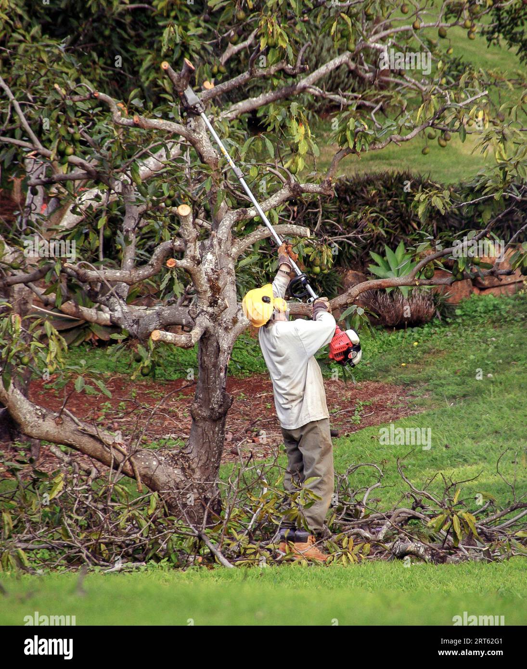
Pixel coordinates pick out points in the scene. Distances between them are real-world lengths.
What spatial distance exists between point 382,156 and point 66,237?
76.2 ft

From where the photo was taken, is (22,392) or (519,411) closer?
(22,392)

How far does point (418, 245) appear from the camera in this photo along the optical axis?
13.8 metres

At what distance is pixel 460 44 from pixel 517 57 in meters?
2.04

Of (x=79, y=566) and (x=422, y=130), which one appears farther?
(x=422, y=130)

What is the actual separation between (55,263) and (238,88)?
19388 millimetres

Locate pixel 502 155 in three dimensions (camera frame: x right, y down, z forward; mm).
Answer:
(1980, -1480, 12922)

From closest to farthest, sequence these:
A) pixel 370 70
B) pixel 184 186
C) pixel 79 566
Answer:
pixel 79 566
pixel 184 186
pixel 370 70

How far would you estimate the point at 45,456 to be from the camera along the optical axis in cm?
1823

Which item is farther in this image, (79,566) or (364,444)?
(364,444)

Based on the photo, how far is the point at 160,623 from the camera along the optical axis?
765 centimetres

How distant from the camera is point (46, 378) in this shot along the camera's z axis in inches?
607

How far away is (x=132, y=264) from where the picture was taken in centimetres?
1428

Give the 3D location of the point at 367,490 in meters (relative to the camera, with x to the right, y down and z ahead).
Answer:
(0.93, 1.40, 13.97)

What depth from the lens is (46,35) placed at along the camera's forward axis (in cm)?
2142

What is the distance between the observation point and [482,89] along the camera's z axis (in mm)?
20047

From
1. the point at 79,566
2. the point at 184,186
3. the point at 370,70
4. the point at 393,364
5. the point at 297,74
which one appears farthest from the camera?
the point at 370,70

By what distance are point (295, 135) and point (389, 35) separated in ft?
29.4

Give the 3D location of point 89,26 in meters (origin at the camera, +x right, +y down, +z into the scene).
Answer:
(-2.55, -4.51, 22.84)

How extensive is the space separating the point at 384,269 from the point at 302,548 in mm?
15055

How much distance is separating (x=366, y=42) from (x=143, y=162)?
4108mm

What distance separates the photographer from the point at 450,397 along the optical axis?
2133 cm

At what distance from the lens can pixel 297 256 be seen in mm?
14086
